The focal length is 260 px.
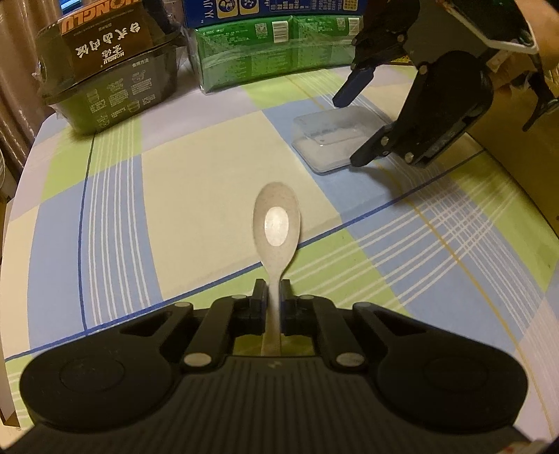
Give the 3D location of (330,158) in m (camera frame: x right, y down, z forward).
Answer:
(0.053, -0.061, 0.240)

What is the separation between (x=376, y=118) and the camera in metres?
0.281

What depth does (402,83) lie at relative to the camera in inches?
13.64

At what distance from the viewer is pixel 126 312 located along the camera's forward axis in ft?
0.516

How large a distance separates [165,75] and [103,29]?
0.376 feet

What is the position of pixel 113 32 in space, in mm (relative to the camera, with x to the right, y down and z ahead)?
(-182, -214, 190)

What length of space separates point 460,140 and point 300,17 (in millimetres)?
273

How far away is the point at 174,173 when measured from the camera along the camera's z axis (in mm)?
231

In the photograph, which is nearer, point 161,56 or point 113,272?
point 113,272

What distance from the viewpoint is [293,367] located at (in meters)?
0.059

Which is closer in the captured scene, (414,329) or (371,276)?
(414,329)

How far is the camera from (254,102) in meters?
0.299

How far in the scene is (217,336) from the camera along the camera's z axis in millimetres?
73

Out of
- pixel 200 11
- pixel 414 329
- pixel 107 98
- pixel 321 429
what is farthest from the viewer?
pixel 107 98

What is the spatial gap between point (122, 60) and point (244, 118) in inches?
6.61

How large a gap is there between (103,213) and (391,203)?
0.261m

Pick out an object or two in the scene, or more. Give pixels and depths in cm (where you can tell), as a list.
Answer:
- beige spoon [276, 224]: 19.0 cm
- dark instant-noodle bowl [108, 69]: 21.5 cm
- brown cardboard box [524, 150]
- blue carton [272, 8]: 25.5 cm

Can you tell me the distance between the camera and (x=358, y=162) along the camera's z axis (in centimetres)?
21.4
